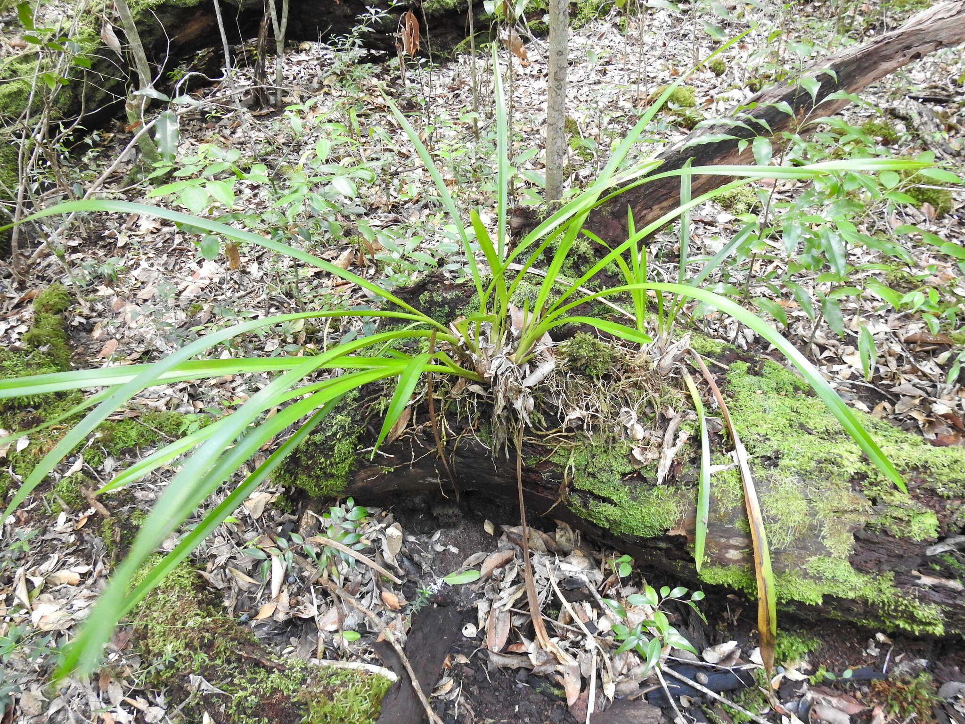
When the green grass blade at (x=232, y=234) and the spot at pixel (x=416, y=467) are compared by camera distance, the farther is the spot at pixel (x=416, y=467).
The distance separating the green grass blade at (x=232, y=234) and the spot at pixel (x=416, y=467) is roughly 0.45 metres.
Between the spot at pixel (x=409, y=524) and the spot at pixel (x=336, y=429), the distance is 0.21 metres.
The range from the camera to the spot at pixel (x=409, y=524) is 1.02 metres.
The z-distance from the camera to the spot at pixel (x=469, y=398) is 0.91 metres.
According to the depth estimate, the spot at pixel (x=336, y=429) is 0.97 metres from the camera.
